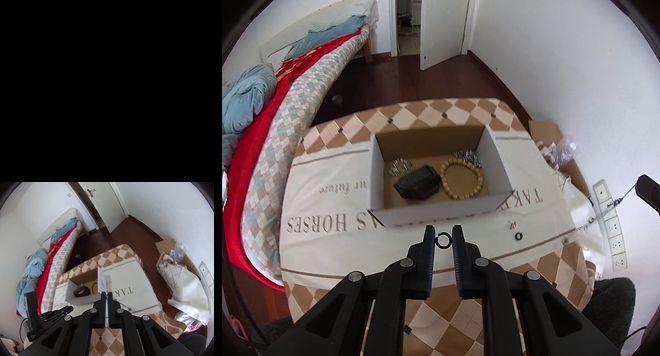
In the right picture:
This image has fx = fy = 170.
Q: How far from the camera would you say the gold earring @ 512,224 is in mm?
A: about 248 millimetres
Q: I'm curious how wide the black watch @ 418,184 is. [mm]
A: about 60 millimetres
